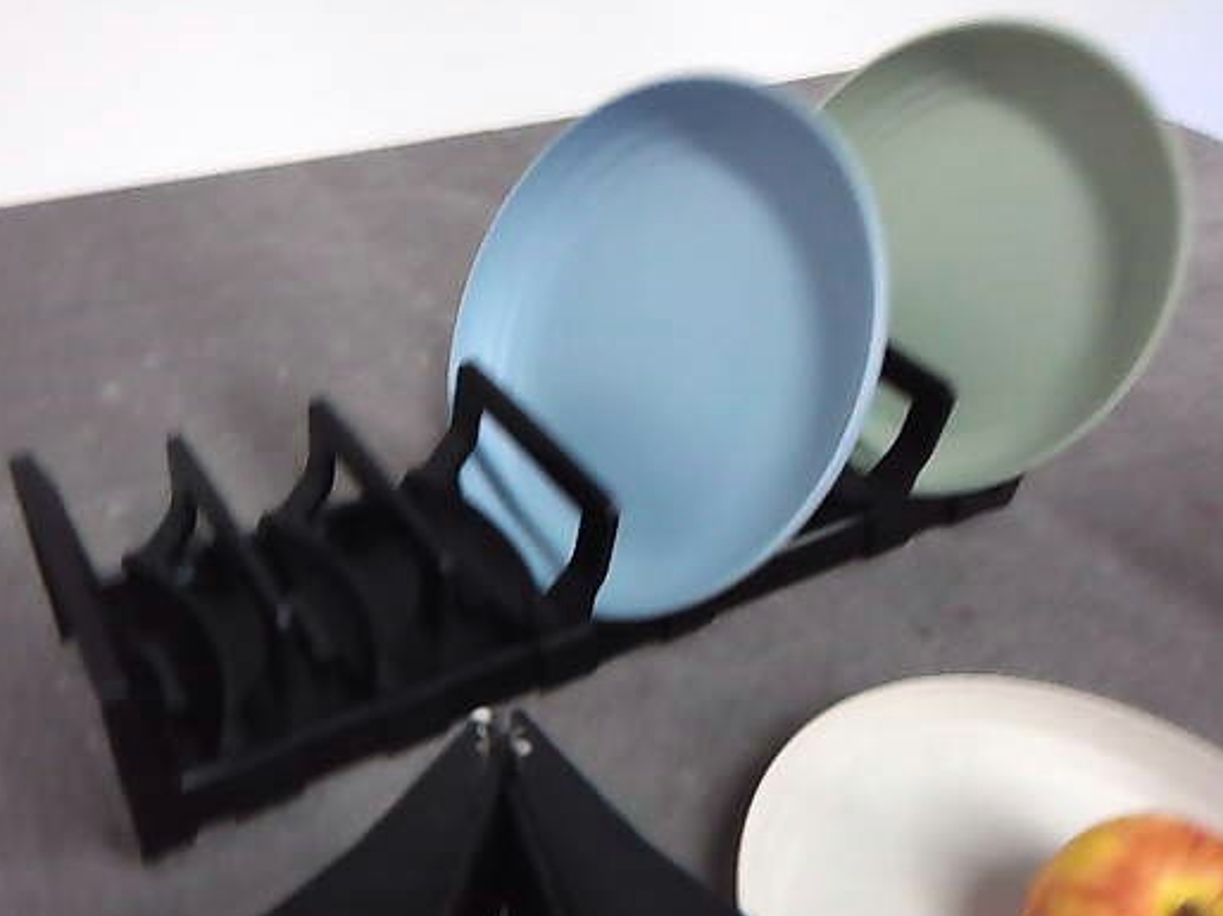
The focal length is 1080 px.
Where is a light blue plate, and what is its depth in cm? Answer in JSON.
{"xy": [676, 291], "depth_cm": 41.6}
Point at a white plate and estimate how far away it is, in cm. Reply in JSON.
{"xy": [902, 819], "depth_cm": 35.6}
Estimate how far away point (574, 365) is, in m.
0.448
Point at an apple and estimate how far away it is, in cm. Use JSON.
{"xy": [1140, 895], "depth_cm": 27.5}
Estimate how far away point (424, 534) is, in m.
0.349
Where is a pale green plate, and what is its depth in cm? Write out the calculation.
Position in the image: (1019, 160)
Edges: (976, 25), (1074, 437)
Size in pixels = √((1074 − 976)² + (437 − 25)²) = 423 px
Physical size ≈ 17.9 cm
Depth = focal length × physical size / size in pixels = 1080 × 17.9 / 423 = 45.7 cm
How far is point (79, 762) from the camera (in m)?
0.368
